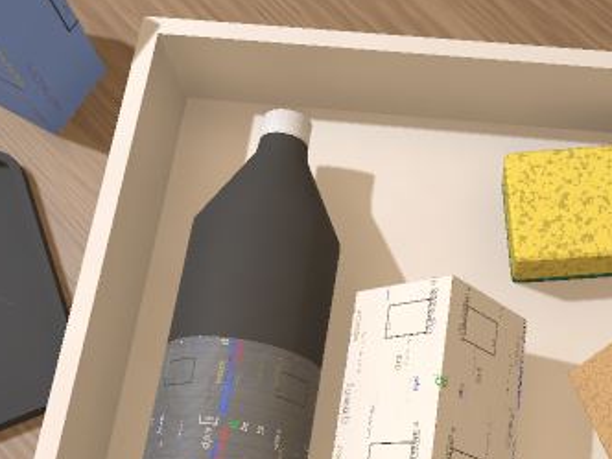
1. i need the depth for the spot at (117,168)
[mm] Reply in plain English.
The depth of the spot at (117,168) is 591 mm.
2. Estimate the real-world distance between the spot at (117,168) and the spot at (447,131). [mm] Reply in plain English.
As the crow flies, the spot at (117,168) to the spot at (447,131) is 214 mm.
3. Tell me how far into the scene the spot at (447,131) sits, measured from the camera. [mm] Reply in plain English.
Relative to the camera, the spot at (447,131) sits at a depth of 654 mm.
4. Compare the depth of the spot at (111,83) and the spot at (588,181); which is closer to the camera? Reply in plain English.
When the spot at (111,83) and the spot at (588,181) are compared by distance to the camera, the closer is the spot at (588,181).
